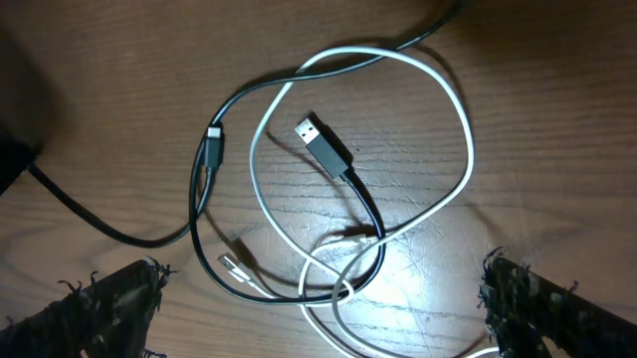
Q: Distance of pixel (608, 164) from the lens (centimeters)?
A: 16.3 centimeters.
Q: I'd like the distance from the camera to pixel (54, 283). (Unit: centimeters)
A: 30.9 centimeters.
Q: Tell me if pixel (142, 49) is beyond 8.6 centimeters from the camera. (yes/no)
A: Yes.
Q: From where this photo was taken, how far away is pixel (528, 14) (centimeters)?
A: 15.5 centimeters.
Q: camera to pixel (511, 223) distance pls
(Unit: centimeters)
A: 18.4 centimeters.
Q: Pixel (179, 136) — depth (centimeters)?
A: 22.5 centimeters.
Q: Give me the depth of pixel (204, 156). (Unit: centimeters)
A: 21.9 centimeters.
